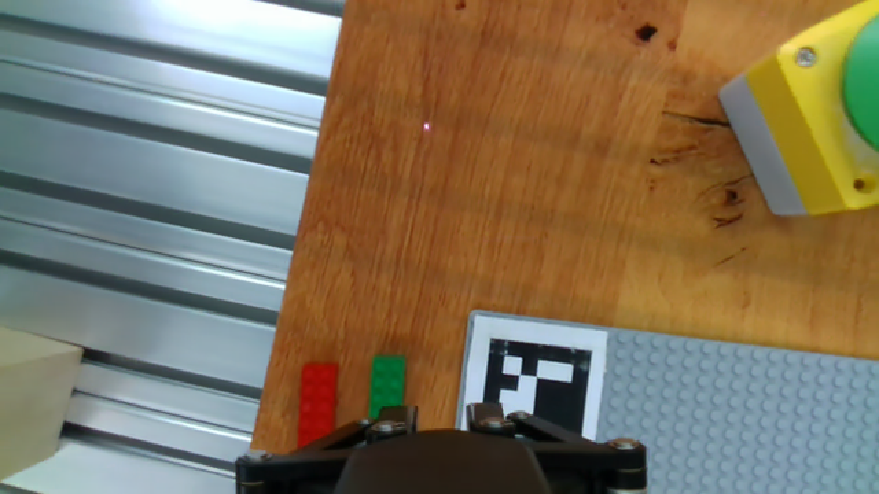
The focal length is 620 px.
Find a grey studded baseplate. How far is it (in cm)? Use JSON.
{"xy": [751, 417], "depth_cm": 30.1}
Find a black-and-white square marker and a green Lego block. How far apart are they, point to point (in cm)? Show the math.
Black-and-white square marker: pixel (532, 358), depth ≈ 30.5 cm
Green Lego block: pixel (389, 365), depth ≈ 30.3 cm
Gap in the image plane ≈ 7.0 cm
Depth gap = 30.5 - 30.3 = 0.2 cm
Distance = √(gap in the image plane² + depth gap²) = √(7.0² + 0.2²) = 7.0 cm
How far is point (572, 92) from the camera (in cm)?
30.5
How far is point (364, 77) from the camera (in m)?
0.31
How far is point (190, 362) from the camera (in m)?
0.32
